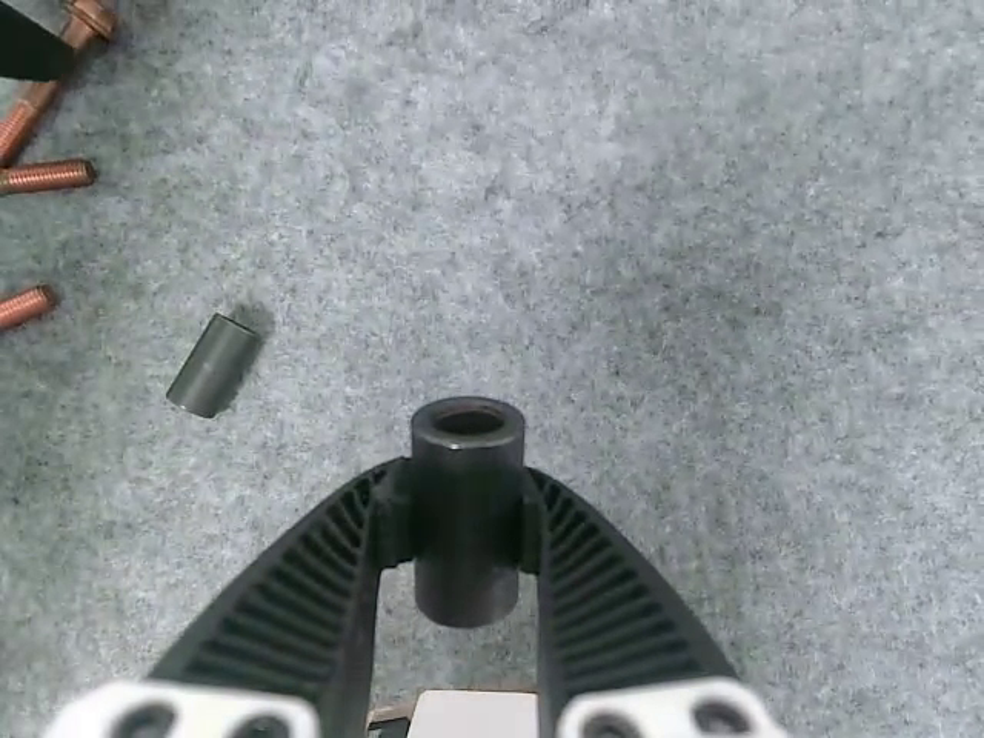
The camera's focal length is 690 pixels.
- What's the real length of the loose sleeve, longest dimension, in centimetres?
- ~3.5 centimeters
